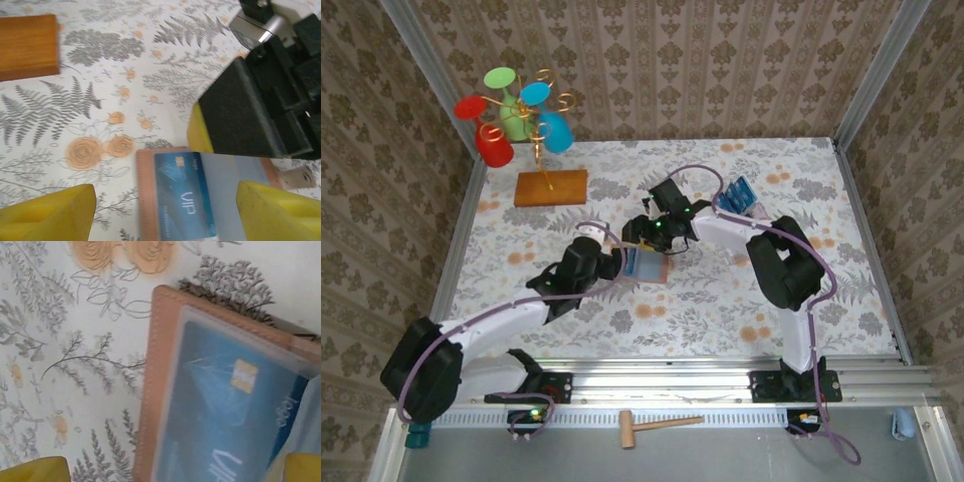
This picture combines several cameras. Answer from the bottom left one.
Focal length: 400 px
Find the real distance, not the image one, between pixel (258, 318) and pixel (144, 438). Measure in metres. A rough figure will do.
0.08 metres

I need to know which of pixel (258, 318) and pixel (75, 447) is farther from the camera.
pixel (75, 447)

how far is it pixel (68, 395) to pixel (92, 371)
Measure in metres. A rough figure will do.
0.03 metres

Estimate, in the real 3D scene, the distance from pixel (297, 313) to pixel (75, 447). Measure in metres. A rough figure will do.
0.18 metres

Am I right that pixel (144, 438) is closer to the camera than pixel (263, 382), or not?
no

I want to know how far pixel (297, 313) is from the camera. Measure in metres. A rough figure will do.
0.13 metres

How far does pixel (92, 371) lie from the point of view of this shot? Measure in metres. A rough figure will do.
0.22 metres

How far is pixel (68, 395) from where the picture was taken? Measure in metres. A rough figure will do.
0.25 metres

